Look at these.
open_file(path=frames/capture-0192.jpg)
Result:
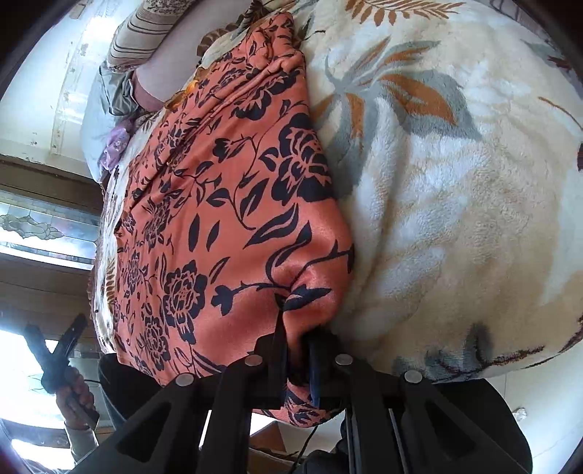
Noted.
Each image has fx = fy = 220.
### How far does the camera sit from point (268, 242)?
5.8 in

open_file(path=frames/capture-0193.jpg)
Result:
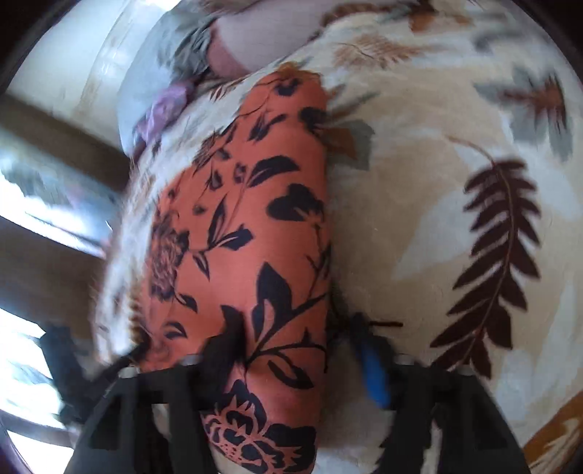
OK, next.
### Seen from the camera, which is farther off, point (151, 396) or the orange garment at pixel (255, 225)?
the orange garment at pixel (255, 225)

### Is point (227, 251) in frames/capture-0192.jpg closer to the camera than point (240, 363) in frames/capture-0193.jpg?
no

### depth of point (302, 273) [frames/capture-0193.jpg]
3.7 in

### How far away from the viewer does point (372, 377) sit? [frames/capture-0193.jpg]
2.8 in

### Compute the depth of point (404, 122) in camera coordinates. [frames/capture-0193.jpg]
4.8 in

